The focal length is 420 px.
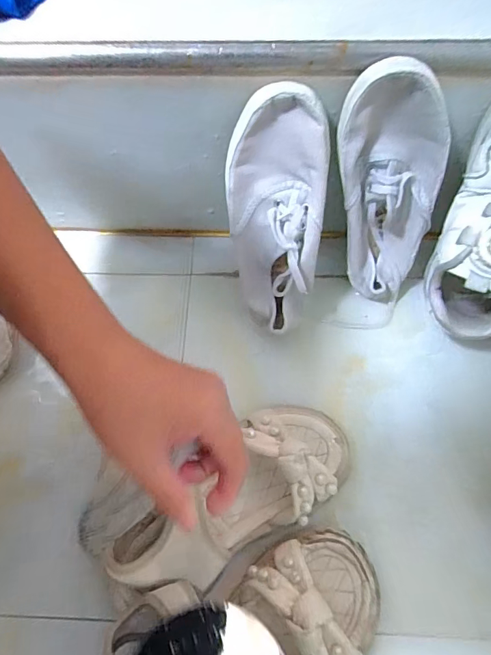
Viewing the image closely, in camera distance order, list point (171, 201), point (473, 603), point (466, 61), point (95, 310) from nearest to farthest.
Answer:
point (95, 310), point (466, 61), point (473, 603), point (171, 201)

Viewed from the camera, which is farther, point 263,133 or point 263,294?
point 263,294

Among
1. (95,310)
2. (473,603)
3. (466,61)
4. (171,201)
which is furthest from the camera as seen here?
(171,201)

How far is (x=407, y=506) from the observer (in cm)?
34.4

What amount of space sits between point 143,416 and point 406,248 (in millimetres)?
278

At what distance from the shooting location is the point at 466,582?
32.2cm

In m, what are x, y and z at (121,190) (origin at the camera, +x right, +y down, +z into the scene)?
(-0.117, -0.129, 0.399)

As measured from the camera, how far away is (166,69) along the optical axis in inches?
11.54

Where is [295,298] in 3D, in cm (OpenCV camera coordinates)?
(4.5, -2.6, 37.8)

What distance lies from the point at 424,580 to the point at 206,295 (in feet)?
1.004

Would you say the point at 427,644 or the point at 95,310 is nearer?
the point at 95,310

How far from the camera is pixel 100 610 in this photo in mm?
320

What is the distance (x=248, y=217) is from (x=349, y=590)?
0.957ft

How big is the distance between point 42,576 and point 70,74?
1.231 ft

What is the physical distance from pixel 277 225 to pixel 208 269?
119mm

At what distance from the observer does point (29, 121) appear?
33.4 cm

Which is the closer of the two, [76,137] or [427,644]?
[427,644]

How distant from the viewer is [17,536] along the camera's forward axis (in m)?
0.347

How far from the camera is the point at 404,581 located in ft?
1.061

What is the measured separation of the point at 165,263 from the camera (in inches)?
17.62

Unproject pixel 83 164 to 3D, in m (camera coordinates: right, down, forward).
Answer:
(-0.142, -0.143, 0.372)

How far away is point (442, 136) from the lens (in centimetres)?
30.3

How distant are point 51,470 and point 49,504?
0.027m
